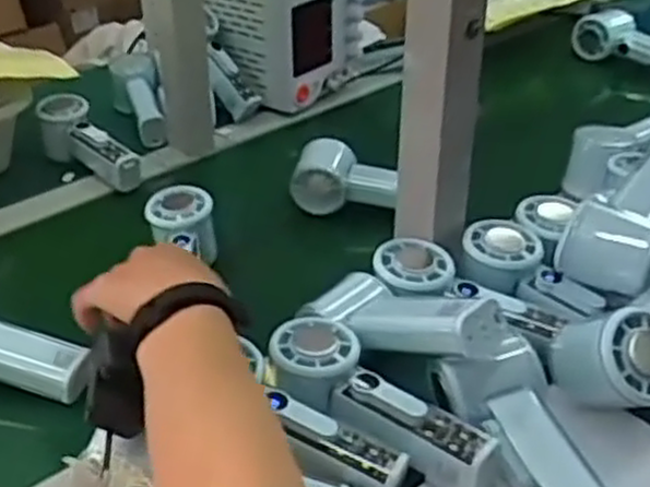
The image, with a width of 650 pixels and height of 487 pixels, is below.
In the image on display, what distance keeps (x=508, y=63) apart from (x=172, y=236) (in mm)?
750

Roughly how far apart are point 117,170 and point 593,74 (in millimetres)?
684

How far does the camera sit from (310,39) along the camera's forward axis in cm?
95.9

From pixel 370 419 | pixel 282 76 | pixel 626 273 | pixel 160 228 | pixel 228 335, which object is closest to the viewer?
pixel 228 335

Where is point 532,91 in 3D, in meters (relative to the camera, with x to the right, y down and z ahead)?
(0.280, -0.209, 1.165)

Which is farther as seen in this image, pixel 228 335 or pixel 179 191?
pixel 179 191

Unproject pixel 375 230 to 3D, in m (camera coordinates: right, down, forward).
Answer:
(0.047, -0.012, 0.800)

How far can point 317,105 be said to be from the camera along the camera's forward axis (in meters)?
0.990

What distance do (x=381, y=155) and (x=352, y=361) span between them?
1.945ft

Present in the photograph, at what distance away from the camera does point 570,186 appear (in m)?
0.819

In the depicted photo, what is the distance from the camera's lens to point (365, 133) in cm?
105.5

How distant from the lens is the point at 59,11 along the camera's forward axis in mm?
2476

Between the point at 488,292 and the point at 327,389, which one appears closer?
the point at 327,389

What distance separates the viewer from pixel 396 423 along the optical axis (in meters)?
0.505

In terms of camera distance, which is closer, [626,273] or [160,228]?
[626,273]

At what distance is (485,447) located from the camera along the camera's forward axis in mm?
487

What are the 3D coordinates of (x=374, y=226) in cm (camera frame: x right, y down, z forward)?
(4.6, -1.6, 79.7)

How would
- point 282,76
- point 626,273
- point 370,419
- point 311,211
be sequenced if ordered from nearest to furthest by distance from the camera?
point 370,419, point 626,273, point 311,211, point 282,76

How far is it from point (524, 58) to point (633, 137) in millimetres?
488

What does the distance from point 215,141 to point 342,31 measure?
21.2 centimetres

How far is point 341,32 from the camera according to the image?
99.6 centimetres

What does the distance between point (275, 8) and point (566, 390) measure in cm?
55.0

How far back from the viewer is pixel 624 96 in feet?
3.883
